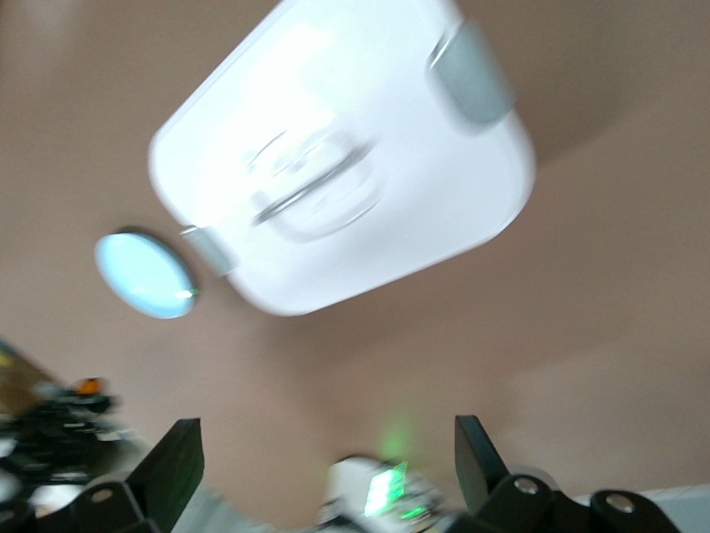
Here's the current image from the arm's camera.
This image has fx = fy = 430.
Taking depth into account, what's the distance between the box located at <344, 154> and the spot at <280, 144>? (Unit: centimetres) A rough figure will do. Answer in JSON. -> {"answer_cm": 6}
does the spot at <367, 233> sit closer to the lens than the spot at <669, 508> does
Answer in JSON. -> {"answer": true}
What is the depth value of the spot at <280, 144>? (Unit: centimetres) A rough figure will do. Answer in JSON. -> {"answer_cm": 37}
Say the depth of the spot at <216, 227>. (Unit: centimetres) A rough figure will do. Answer in JSON. -> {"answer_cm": 45}
In this picture, how far from the camera is the box located at <344, 154>? (Unit: centimetres) A rough figure will do. Answer in JSON. -> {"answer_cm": 36}
Along the viewing direction, how far away is the spot at <604, 17>? (Unit: centimetres) A rough figure will do. Answer in JSON. -> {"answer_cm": 37}
What depth does the camera see the spot at <173, 392> at? (Unit: centimetres) A rough figure will do. Answer in JSON. -> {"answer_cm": 103}
What's the camera's distance to the spot at <464, 271>? (Unit: centimetres) A rough figure will do. Answer in JSON. -> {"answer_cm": 57}
